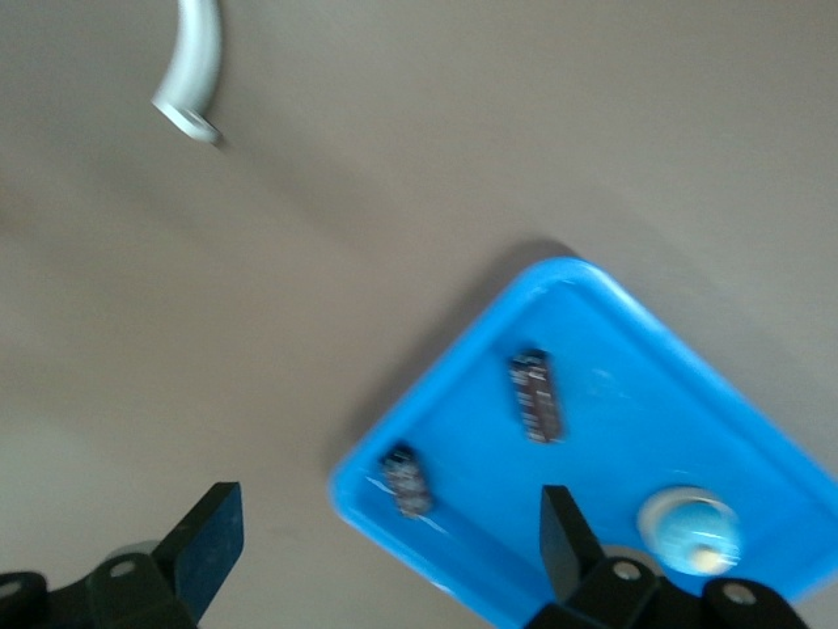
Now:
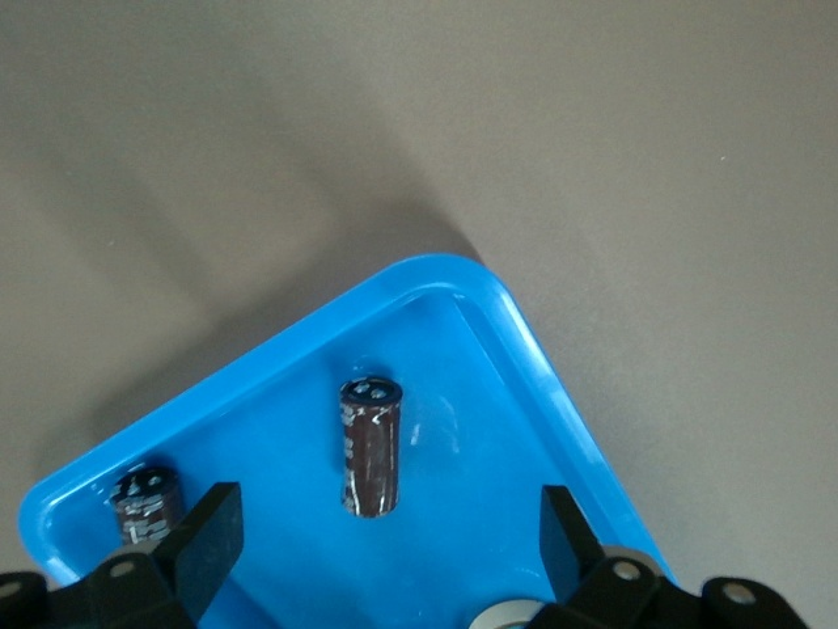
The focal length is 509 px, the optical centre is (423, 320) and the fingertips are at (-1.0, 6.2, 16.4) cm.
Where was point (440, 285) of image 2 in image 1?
[555, 279]
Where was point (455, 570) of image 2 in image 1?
[623, 474]
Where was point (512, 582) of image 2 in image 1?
[667, 477]
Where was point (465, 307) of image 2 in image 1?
[577, 290]
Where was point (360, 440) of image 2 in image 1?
[533, 393]
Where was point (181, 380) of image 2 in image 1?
[400, 388]
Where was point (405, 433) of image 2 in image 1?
[562, 382]
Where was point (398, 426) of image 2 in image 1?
[556, 378]
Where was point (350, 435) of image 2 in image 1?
[524, 391]
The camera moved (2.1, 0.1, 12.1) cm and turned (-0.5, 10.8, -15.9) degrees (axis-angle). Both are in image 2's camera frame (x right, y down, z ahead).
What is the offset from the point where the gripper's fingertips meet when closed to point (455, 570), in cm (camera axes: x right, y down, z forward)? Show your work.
Match in image 1: (623, 474)
Lens distortion: small
Without the rotation = (623, 474) rotated by (0.5, -10.8, 15.9) degrees = (474, 496)
Parallax in y = 496 - 570 = -74 px
Pixels from centre = 496 - 320 = 176 px
Depth = (focal length * move down - pixels from centre * move ahead) / parallax = (509 * 0.1 - 176 * 12.1) / (-74) = (50.9 - 2129.6) / (-74) = -2078.7 / (-74) = 28.1 cm
Right of the camera = (x - centre x) * depth / focal length = (455 - 423) * 28.1 / 509 = 1.8 cm
Down from the camera = (y - centre y) * depth / focal length = (570 - 320) * 28.1 / 509 = 13.8 cm
From the fingertips = (right, down, depth) - fingertips = (1.8, 13.8, 28.1) - (-1.0, 6.2, 16.4) = (2.8, 7.6, 11.7) cm
Between the fingers? no
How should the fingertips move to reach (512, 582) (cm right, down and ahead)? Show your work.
Match in image 1: (667, 477)
Lens distortion: small
Without the rotation = (667, 477) rotated by (0.5, -10.8, 15.9) degrees = (511, 507)
Parallax in y = 507 - 582 = -75 px
Pixels from centre = 507 - 320 = 187 px
Depth = (focal length * move down - pixels from centre * move ahead) / parallax = (509 * 0.1 - 187 * 12.1) / (-75) = (50.9 - 2262.7) / (-75) = -2211.8 / (-75) = 29.5 cm
Right of the camera = (x - centre x) * depth / focal length = (512 - 423) * 29.5 / 509 = 5.2 cm
Down from the camera = (y - centre y) * depth / focal length = (582 - 320) * 29.5 / 509 = 15.2 cm
From the fingertips = (right, down, depth) - fingertips = (5.2, 15.2, 29.5) - (-1.0, 6.2, 16.4) = (6.2, 9.0, 13.1) cm
Between the fingers? no
